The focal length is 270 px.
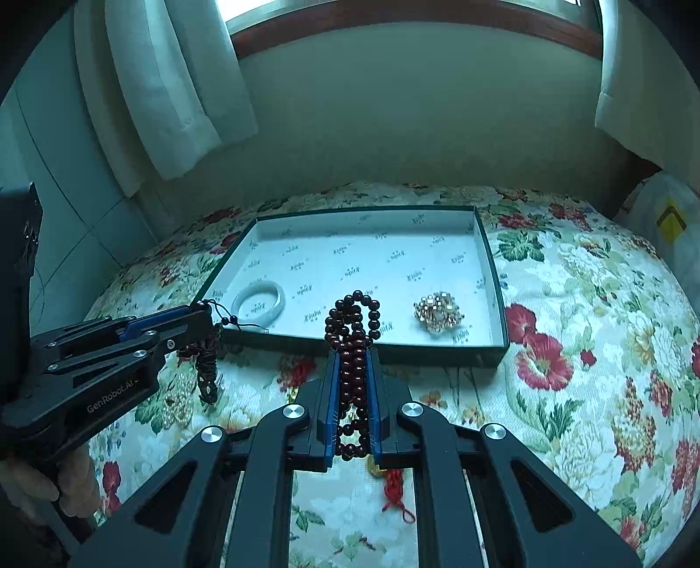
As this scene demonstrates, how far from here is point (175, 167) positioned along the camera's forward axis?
363mm

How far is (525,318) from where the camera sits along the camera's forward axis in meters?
0.227

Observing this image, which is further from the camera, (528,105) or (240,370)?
(528,105)

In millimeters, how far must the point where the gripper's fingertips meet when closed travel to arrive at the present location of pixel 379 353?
87

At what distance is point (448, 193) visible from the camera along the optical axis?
445 millimetres

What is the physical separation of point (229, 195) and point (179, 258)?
9.06 inches

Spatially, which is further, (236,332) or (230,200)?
(230,200)

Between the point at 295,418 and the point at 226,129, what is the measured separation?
536 millimetres

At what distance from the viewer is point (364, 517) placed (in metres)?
0.140

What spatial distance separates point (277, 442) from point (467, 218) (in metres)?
0.339

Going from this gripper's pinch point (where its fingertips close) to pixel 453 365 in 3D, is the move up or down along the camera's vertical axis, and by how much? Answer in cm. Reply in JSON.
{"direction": "down", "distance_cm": 2.4}

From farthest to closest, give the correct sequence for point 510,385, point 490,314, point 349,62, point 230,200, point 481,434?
1. point 230,200
2. point 349,62
3. point 490,314
4. point 510,385
5. point 481,434

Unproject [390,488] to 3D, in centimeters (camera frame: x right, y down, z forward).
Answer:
(2.6, 13.4, 14.6)

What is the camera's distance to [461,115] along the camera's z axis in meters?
0.417

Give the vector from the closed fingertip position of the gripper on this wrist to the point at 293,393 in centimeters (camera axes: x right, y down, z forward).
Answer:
(-5.2, 5.0, 8.6)

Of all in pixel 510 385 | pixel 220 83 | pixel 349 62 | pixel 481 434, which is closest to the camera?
pixel 481 434

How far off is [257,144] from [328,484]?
0.623 meters

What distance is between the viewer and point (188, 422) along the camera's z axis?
0.684 feet

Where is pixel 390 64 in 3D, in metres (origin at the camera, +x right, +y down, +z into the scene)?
(0.071, -0.431, 0.366)

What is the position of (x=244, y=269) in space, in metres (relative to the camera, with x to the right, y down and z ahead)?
(-0.154, -0.033, 0.361)

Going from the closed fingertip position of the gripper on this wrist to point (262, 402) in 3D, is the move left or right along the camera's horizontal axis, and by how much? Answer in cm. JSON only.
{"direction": "left", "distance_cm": 8.3}

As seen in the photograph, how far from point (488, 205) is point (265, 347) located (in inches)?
16.12

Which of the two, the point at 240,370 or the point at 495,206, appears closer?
the point at 240,370

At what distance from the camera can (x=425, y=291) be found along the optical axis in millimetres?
274

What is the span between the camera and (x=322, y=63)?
14.82 inches

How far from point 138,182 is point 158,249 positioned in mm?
189

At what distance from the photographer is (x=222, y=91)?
0.354 metres
